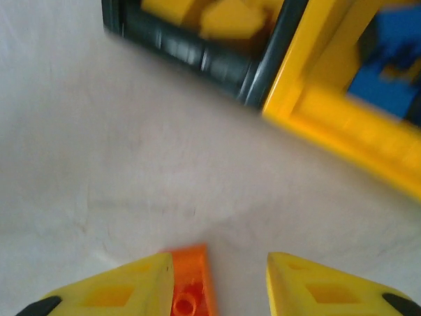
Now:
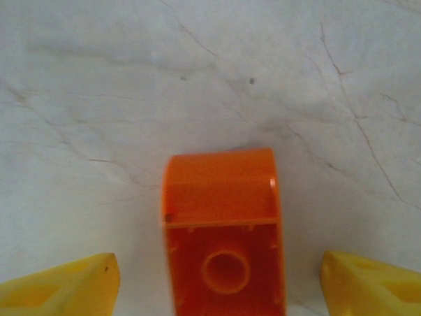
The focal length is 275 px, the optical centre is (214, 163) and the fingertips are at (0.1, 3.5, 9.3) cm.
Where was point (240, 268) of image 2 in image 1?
[189, 305]
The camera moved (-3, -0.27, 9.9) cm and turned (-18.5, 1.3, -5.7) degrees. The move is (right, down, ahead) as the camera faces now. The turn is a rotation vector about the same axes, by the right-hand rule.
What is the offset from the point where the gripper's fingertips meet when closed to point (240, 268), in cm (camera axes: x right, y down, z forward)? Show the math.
Match in image 1: (189, 305)
Lens distortion: small
With the camera's turn undone = (189, 305) rotated by (18.5, -1.3, 5.7) degrees = (177, 203)
Disparity in y = 203 - 268 = -65 px
Pixels from centre = 203 - 163 = 40 px
Depth = (focal length × move down - pixels from centre × move ahead) / disparity = (275 × (-0.27) - 40 × 9.9) / (-65) = (-74.25 - 396) / (-65) = -470.25 / (-65) = 7.2 cm
Right of the camera = (x - centre x) × depth / focal length = (240 - 214) × 7.2 / 275 = 0.7 cm
Down from the camera = (y - centre y) × depth / focal length = (268 - 163) × 7.2 / 275 = 2.7 cm
Offset = (right, down, depth) - fingertips = (0.7, 2.7, 7.2) - (0.1, 3.5, 9.3) = (0.6, -0.8, -2.1) cm
If I closed now, would that point be between the fingertips? maybe
